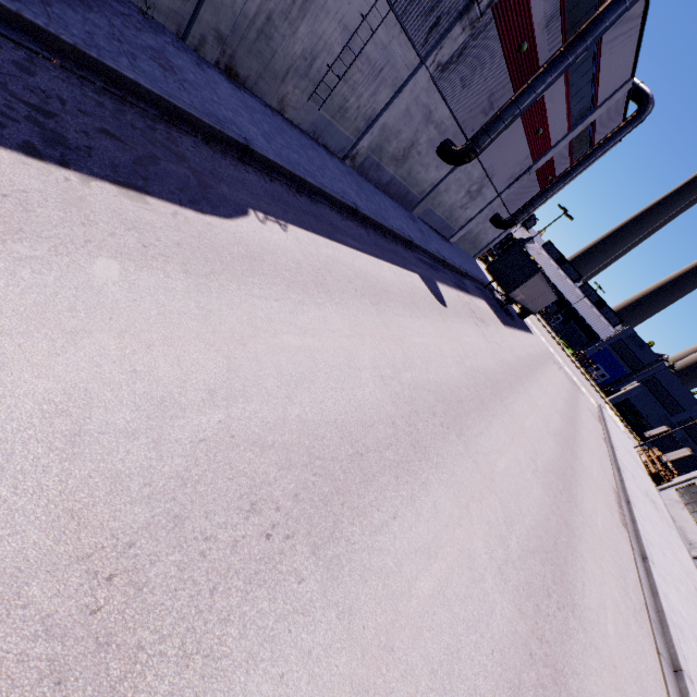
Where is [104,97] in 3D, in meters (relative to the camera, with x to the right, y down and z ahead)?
(-4.07, -4.18, 5.80)

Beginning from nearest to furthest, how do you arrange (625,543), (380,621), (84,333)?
(84,333), (380,621), (625,543)

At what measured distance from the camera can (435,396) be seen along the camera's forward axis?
813 cm

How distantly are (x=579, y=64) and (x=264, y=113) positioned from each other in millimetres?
19651

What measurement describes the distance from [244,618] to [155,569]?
82 centimetres

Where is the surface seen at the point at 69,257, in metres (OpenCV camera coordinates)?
(-2.87, -0.93, 3.58)

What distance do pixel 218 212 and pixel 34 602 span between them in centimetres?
570

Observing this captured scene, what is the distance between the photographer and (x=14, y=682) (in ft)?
6.07

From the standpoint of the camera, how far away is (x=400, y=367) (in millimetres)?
7734

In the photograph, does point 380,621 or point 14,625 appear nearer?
point 14,625

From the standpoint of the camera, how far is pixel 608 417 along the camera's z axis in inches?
1457

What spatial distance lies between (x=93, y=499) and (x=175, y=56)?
10.7m

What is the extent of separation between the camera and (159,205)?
5.14 meters

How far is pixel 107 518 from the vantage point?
2.53 meters

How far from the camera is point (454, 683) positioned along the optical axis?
380 centimetres

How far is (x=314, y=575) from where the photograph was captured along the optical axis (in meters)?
3.40

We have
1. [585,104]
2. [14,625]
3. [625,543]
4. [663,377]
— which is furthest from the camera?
[663,377]

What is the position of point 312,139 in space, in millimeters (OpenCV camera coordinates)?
(-1503, -8593, 14359)

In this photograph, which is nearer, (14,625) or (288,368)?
(14,625)

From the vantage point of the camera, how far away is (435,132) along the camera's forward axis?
717 inches

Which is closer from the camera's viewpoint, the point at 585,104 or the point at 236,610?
the point at 236,610

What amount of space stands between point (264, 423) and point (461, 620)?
3.56 m

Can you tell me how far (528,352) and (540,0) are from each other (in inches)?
739
